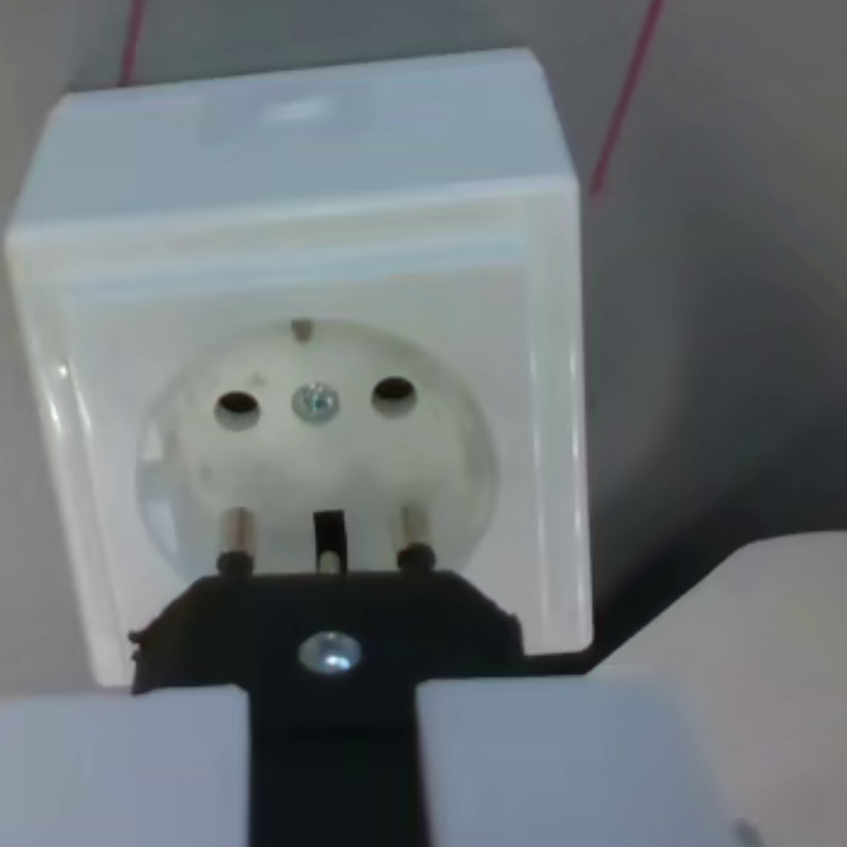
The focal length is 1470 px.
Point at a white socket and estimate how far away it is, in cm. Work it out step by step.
Location: (353, 234)
Edges: (37, 387), (579, 347)
Apparent size = √((579 - 37)² + (387 - 347)²) = 543 px
Actual size ≈ 5.8 cm
Distance = focal length · actual size / apparent size = 1470 · 5.8 / 543 = 15.7 cm
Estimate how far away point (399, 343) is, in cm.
17.0
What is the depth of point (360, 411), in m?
0.177
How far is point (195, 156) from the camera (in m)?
0.167
